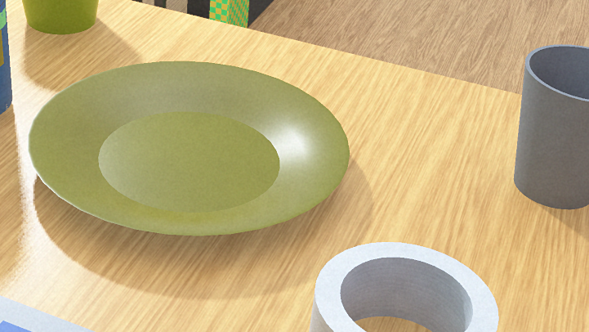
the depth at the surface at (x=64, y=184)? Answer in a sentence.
The surface at (x=64, y=184) lies at roughly 66.9 cm from the camera.

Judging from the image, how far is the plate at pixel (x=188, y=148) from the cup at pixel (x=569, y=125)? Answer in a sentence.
Measured point to point, the plate at pixel (x=188, y=148) and the cup at pixel (x=569, y=125) are 28.1 cm apart.

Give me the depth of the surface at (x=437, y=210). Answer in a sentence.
The distance from the camera to the surface at (x=437, y=210) is 71.8 cm.

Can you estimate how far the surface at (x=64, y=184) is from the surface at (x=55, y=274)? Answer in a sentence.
The 3D distance between the surface at (x=55, y=274) and the surface at (x=64, y=184) comes to 7.6 cm.

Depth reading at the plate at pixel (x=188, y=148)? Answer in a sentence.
From the lens, the plate at pixel (x=188, y=148) is about 74.7 cm away.

